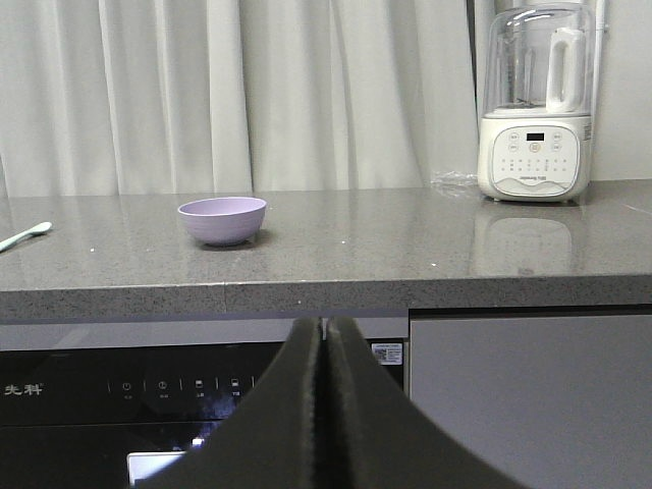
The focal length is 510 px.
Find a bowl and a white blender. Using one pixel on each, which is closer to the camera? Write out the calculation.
Bowl: at (222, 220), depth ≈ 72.2 cm
White blender: at (535, 107), depth ≈ 99.2 cm
Depths: 72.2 < 99.2
Answer: bowl
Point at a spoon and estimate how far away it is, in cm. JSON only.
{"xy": [25, 234], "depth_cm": 84.2}
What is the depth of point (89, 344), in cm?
65.3
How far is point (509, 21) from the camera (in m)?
1.019
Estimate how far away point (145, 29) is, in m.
1.163
